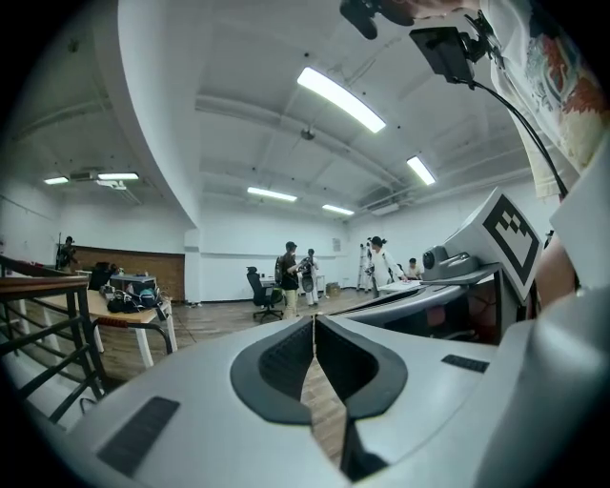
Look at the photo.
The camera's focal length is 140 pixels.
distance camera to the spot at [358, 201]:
5.01 m
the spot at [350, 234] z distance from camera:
6.14 m
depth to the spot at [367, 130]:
2.25 m
